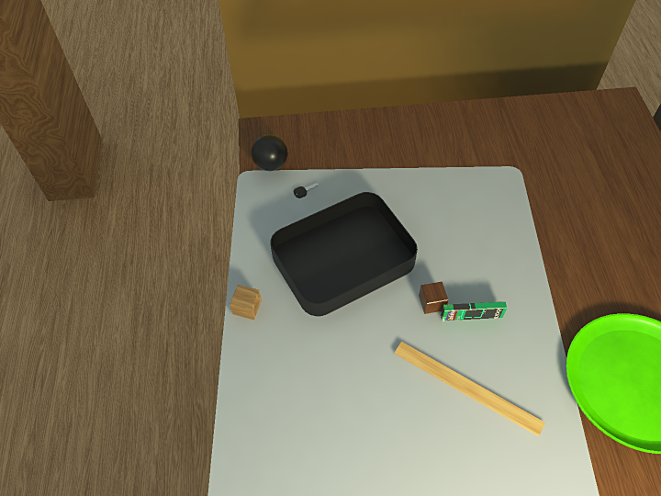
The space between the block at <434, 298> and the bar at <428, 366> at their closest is 5 centimetres.
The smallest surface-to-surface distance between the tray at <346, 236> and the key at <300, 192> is 6 centimetres.
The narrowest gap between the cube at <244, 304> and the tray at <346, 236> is 4 centimetres.
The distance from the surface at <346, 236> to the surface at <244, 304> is 19 centimetres.
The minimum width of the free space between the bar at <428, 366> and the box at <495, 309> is 6 centimetres.
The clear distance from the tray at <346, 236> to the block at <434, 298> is 4 centimetres.
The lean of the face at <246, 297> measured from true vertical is 90 degrees.
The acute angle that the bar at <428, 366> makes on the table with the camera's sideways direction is 33 degrees.
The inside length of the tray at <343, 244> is 18 centimetres.
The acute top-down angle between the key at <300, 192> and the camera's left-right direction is 30 degrees.
